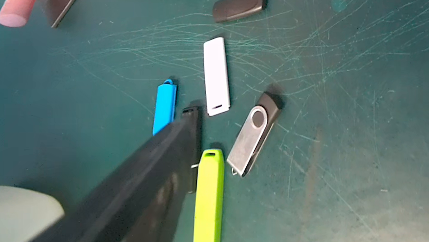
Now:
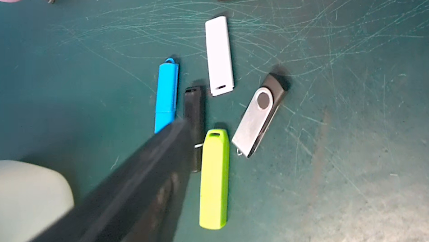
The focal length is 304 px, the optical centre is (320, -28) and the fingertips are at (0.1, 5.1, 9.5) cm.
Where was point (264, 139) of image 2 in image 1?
[258, 158]
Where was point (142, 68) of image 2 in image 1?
[141, 90]
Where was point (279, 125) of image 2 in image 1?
[274, 144]
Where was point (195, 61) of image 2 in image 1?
[193, 82]
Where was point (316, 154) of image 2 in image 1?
[309, 171]
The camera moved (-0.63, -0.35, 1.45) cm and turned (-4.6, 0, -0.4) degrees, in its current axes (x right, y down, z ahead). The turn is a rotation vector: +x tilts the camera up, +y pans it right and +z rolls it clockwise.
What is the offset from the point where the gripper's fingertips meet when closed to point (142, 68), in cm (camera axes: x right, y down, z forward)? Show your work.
Match in image 1: (141, 90)
Lens distortion: small
Without the rotation = (141, 90) rotated by (4.6, 0, 0.4) degrees = (145, 62)
Disparity in y = 62 - 68 = -6 px, too small to triangulate
Estimated depth ≈ 28.5 cm
Right of the camera ≈ -16.7 cm
Down from the camera ≈ 8.4 cm
Offset = (right, down, depth) - fingertips = (-16.7, 8.4, 28.5) - (0.1, 5.1, 9.5) = (-16.8, 3.3, 19.0) cm
Would closing now pinch that exact spot? no
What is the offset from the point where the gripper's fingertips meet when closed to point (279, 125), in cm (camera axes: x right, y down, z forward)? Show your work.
Match in image 1: (274, 144)
Lens distortion: small, but non-square pixels can throw off triangulation
Estimated depth ≈ 22.6 cm
Right of the camera ≈ -3.0 cm
Down from the camera ≈ 10.6 cm
Offset = (right, down, depth) - fingertips = (-3.0, 10.6, 22.6) - (0.1, 5.1, 9.5) = (-3.1, 5.5, 13.1) cm
Would closing now pinch that exact spot? no
